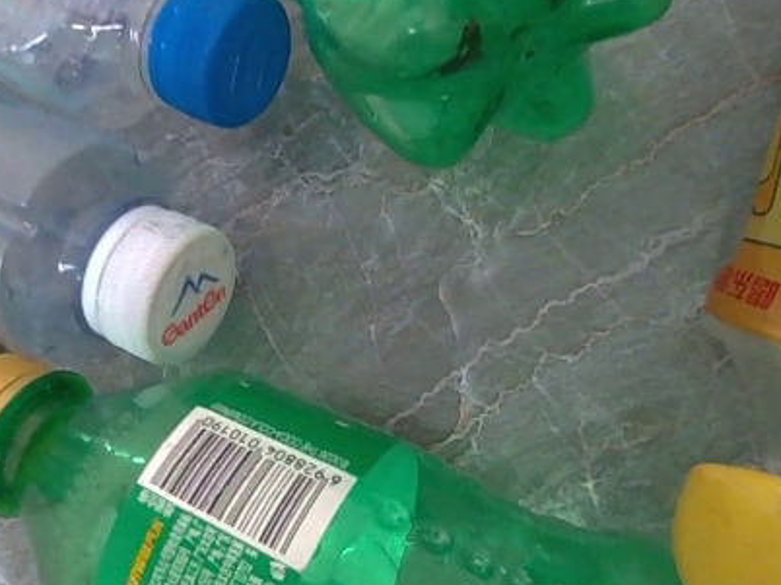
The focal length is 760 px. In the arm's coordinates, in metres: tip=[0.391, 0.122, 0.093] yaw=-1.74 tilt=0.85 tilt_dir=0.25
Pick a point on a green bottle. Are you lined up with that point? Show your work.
Green bottle: at (249, 494)
Spot straight below the gripper: (362, 492)
Error right in the picture ≈ -0.016 m
Error up in the picture ≈ -0.001 m
Picture right, in the arm's axes = (cos(yaw), sin(yaw)) = (cos(-1.74), sin(-1.74)) = (-0.168, -0.986)
Picture up, in the arm's axes = (-sin(yaw), cos(yaw)) = (0.986, -0.168)
Move = error right * picture right + error up * picture up = -0.016 * (-0.168, -0.986) + (-0.001) * (0.986, -0.168) = (0.002, 0.016) m
Goal = tip + move = (0.391, 0.122) + (0.002, 0.016) = (0.393, 0.138) m
Length of the move = sqrt(0.002^2 + 0.016^2) = 0.016 m
Lined up (within 0.02 m)? 0.016 < 0.02, so yes
